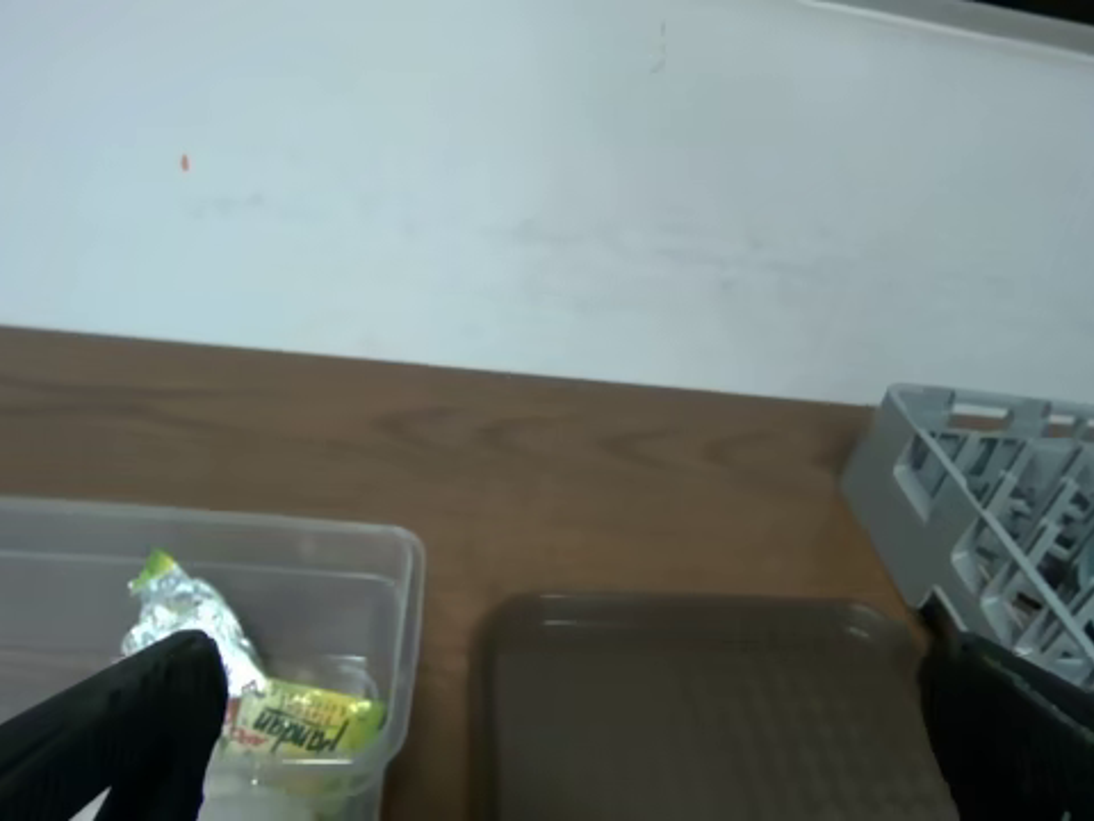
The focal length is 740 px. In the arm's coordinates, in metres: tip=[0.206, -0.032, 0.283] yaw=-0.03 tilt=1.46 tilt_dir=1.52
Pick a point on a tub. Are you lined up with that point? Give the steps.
Tub: pixel (117, 568)
Going straight down, the gripper lands: below the image
Gap right in the image ≈ -0.198 m
Gap up in the image ≈ 0.211 m
Image right, in the arm's axes = (cos(yaw), sin(yaw)) = (cos(-0.03), sin(-0.03)) = (1.000, -0.030)
Image up, in the arm's axes = (-sin(yaw), cos(yaw)) = (0.030, 1.000)
Move = gap right × image right + gap up × image up = -0.198 × (1.000, -0.030) + 0.211 × (0.030, 1.000) = (-0.192, 0.217) m
New position = tip + move = (0.206, -0.032) + (-0.192, 0.217) = (0.014, 0.185) m
Distance to move = √((-0.192)² + 0.217²) = 0.290 m
Lined up (within 0.02 m)? 0.290 ≥ 0.02, so no
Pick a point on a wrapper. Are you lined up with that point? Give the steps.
Wrapper: pixel (290, 719)
Going straight down, the gripper lands: below the image
Gap right in the image ≈ -0.094 m
Gap up in the image ≈ 0.158 m
Image right, in the arm's axes = (cos(yaw), sin(yaw)) = (cos(-0.03), sin(-0.03)) = (1.000, -0.030)
Image up, in the arm's axes = (-sin(yaw), cos(yaw)) = (0.030, 1.000)
Move = gap right × image right + gap up × image up = -0.094 × (1.000, -0.030) + 0.158 × (0.030, 1.000) = (-0.089, 0.161) m
New position = tip + move = (0.206, -0.032) + (-0.089, 0.161) = (0.117, 0.129) m
Distance to move = √((-0.089)² + 0.161²) = 0.184 m
Lined up (within 0.02 m)? 0.184 ≥ 0.02, so no
